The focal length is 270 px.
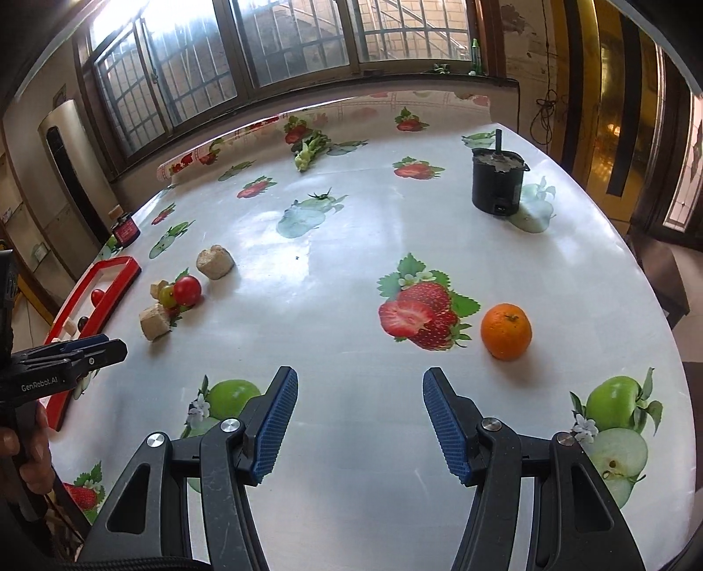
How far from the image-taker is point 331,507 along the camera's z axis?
0.12 m

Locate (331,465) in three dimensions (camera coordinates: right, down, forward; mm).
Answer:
(-15, 93, 135)

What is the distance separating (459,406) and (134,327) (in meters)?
0.34

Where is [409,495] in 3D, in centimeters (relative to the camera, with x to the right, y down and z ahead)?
(2.7, 10.4, 11.7)

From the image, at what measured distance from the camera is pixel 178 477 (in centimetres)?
5.8

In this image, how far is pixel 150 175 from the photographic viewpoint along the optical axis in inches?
52.91

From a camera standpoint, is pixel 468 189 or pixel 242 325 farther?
pixel 468 189

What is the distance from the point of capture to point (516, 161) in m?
0.23

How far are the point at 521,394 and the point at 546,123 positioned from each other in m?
1.46

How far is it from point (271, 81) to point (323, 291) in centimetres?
156.7

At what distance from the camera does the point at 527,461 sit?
6.0cm

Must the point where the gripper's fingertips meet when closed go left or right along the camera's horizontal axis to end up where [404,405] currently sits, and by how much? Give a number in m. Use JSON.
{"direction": "right", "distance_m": 0.026}

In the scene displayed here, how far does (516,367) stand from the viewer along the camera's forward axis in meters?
0.15

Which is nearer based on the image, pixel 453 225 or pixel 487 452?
pixel 487 452

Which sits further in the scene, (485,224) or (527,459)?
(485,224)

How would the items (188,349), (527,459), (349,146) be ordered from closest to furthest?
1. (527,459)
2. (188,349)
3. (349,146)

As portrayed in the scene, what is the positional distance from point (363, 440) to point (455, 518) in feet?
0.24

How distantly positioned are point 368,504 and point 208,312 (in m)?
0.21

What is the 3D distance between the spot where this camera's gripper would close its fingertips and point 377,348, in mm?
54

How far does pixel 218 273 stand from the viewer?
10.08 inches

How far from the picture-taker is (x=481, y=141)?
40.4cm

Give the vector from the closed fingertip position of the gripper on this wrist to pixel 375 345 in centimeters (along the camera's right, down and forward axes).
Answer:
(1.1, -0.7, 5.3)

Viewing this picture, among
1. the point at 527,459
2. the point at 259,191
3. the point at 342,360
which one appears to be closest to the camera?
the point at 527,459

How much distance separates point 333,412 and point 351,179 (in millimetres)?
316

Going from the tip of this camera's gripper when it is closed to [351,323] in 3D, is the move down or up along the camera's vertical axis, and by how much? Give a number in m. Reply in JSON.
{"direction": "up", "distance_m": 0.021}

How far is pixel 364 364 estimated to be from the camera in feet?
0.57

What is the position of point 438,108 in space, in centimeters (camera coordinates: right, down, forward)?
(18.5, -44.9, 48.9)
